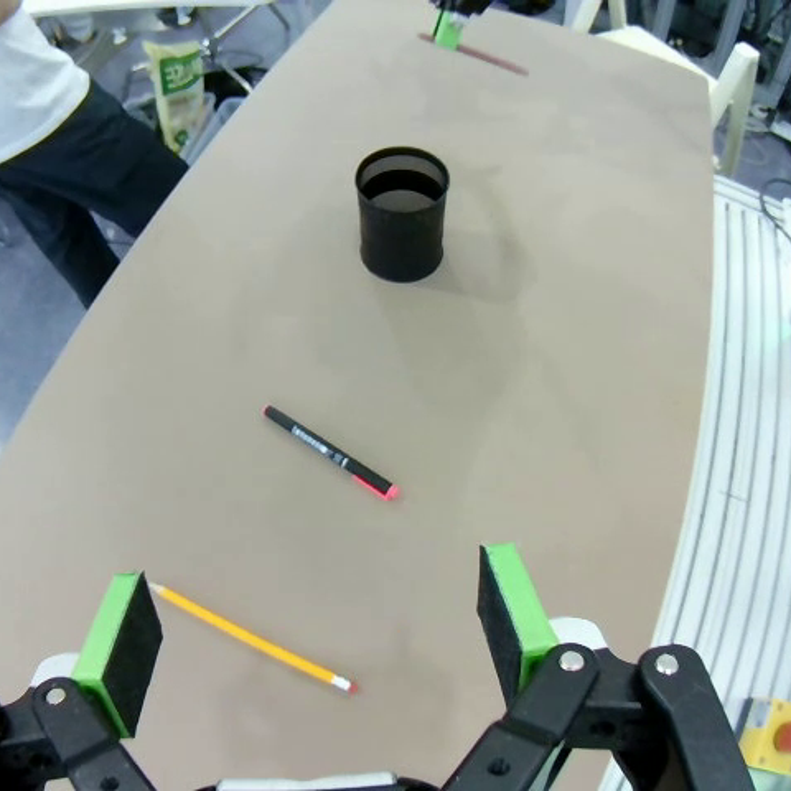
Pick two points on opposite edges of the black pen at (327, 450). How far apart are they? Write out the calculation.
Actual size ≈ 13.4 cm
Endpoints: (264, 408), (395, 495)
Apparent size = √((395 - 264)² + (495 - 408)²) = 157 px
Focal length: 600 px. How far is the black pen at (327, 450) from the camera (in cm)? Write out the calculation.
Distance = focal length · actual size / apparent size = 600 · 13.4 / 157 = 51.2 cm
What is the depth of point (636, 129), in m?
0.622
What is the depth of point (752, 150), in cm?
177.2
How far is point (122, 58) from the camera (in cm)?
250.5
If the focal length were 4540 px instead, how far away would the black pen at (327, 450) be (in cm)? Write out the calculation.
Distance = focal length · actual size / apparent size = 4540 · 13.4 / 157 = 387.5 cm
